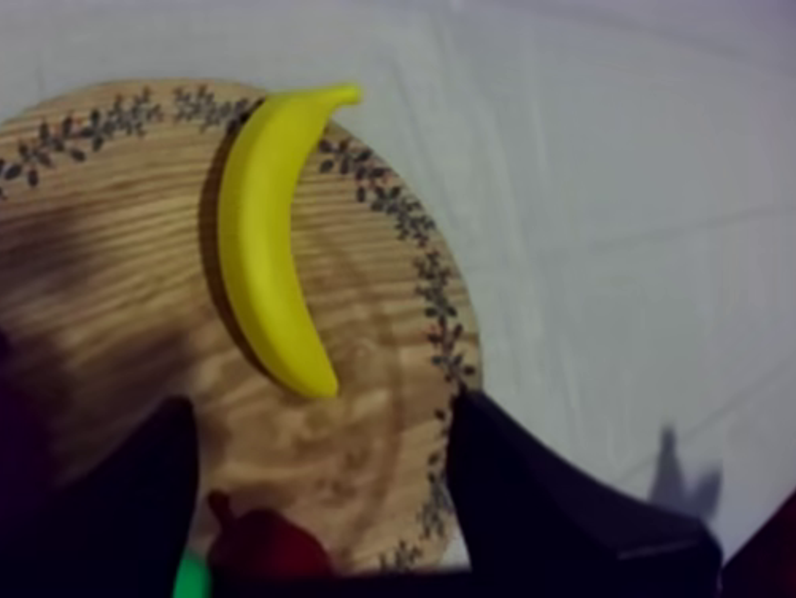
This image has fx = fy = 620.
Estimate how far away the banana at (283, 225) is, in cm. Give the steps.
Physical size ≈ 13.8 cm
Edges: (271, 376), (294, 90)
Apparent size = √((294 − 271)² + (376 − 90)²) = 287 px
Depth = focal length × physical size ÷ apparent size = 620 × 13.8 ÷ 287 = 29.8 cm
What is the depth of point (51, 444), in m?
0.262
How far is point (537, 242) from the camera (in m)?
0.382
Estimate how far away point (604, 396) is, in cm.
39.5
